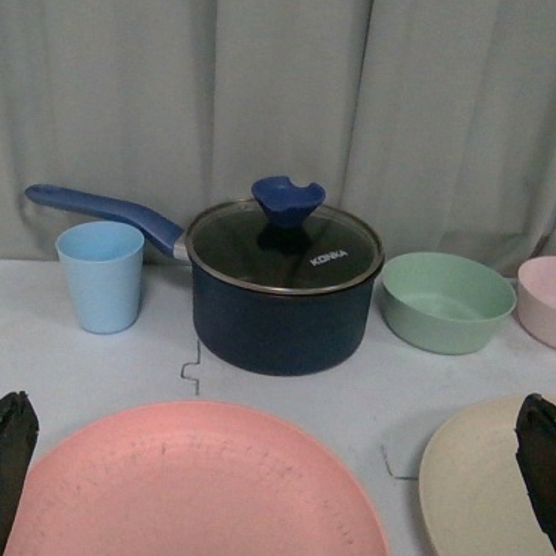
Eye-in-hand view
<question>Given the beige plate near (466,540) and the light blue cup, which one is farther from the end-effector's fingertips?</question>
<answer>light blue cup</answer>
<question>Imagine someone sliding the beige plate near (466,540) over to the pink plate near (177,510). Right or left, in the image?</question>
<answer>left</answer>
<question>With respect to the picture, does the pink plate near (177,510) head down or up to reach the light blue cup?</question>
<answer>up</answer>
